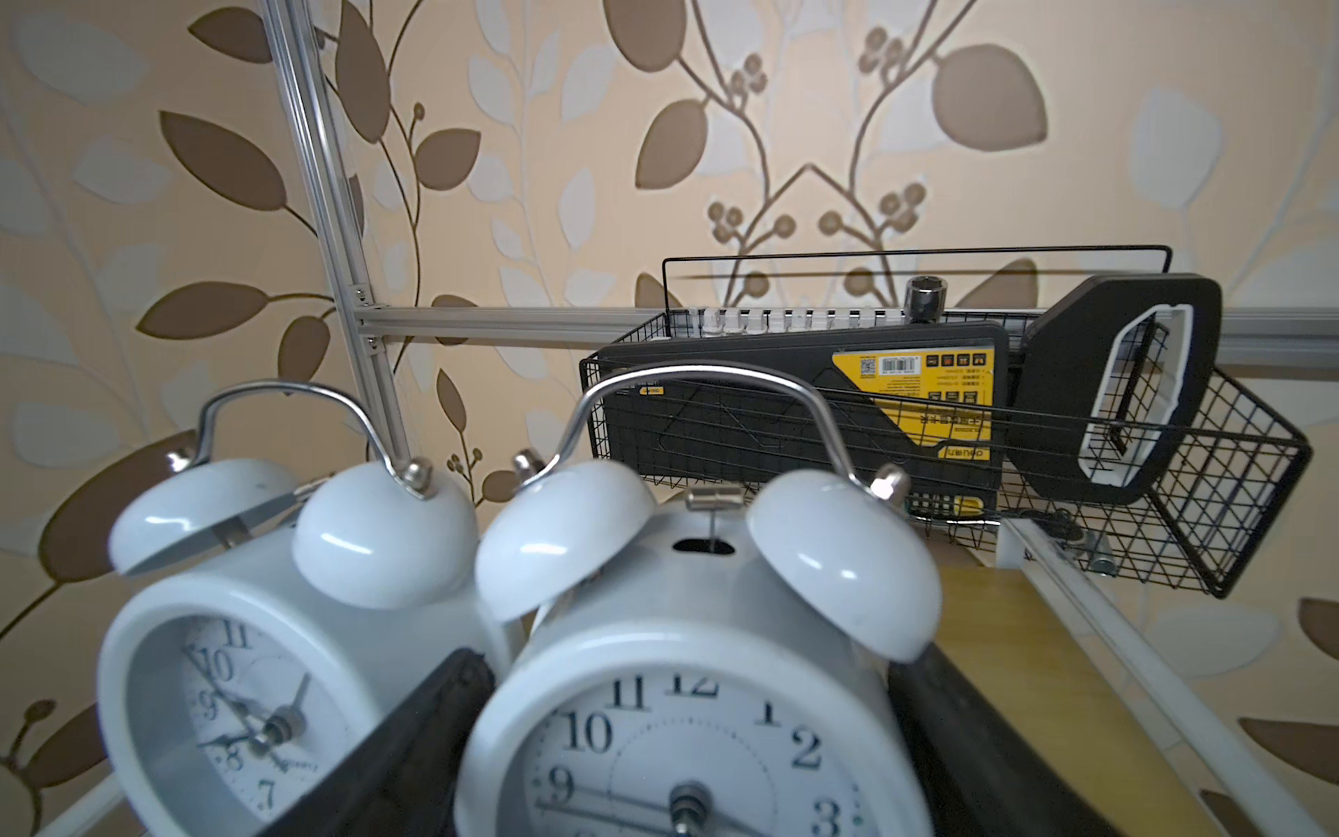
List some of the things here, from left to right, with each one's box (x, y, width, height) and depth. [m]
black tool box: [591, 322, 417, 194]; 0.243 m
metal socket: [903, 276, 43, 48]; 0.266 m

